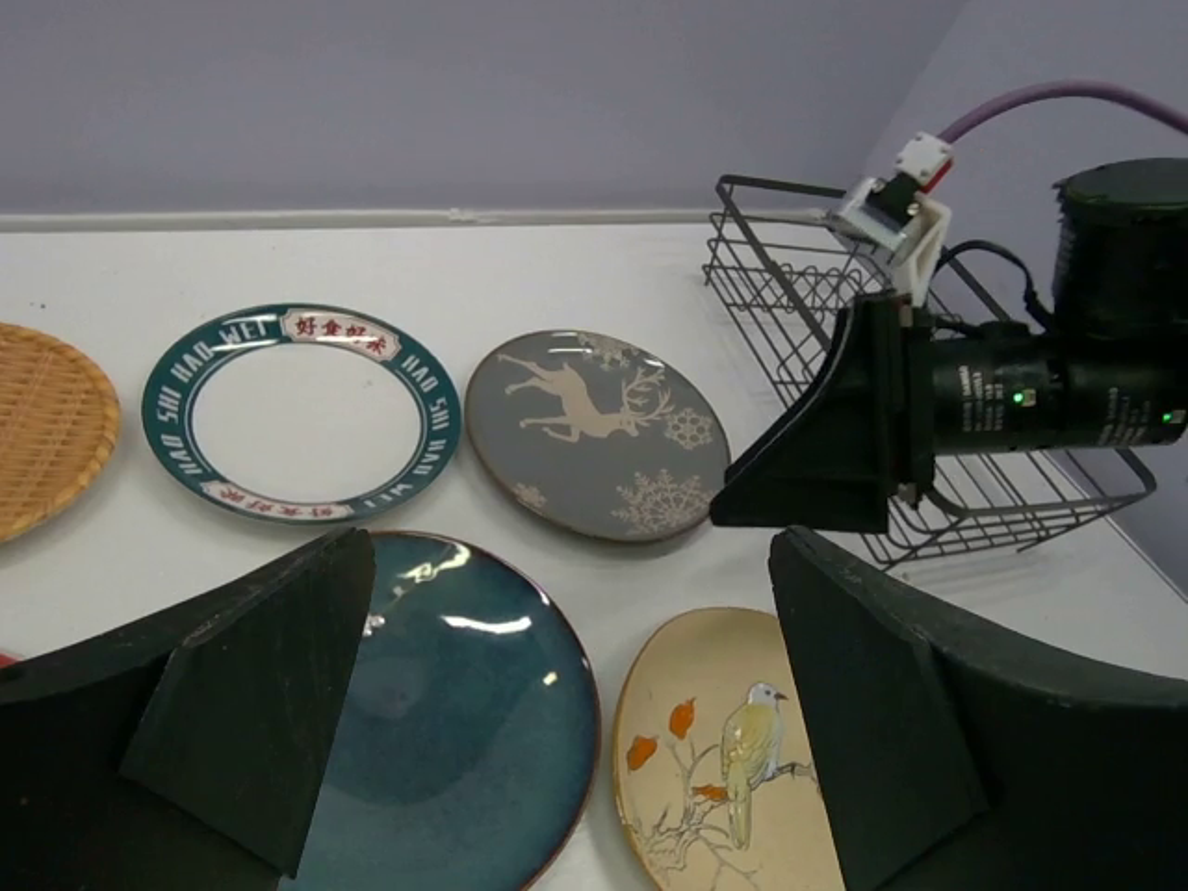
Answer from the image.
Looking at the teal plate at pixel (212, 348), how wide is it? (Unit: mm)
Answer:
Roughly 199 mm
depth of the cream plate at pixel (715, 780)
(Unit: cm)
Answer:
Roughly 42.3 cm
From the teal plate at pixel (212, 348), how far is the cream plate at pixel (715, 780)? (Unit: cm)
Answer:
Roughly 43.6 cm
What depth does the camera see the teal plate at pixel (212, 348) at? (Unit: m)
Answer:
Roughly 0.502 m
